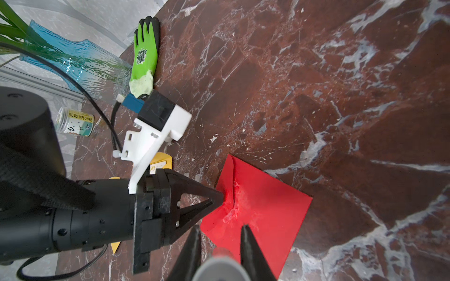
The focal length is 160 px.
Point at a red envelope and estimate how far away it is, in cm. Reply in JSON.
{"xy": [263, 203], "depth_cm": 18.7}
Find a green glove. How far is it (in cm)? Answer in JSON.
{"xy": [146, 33], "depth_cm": 41.2}
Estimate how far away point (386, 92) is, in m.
0.144
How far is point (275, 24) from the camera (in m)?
0.222
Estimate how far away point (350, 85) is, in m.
0.160
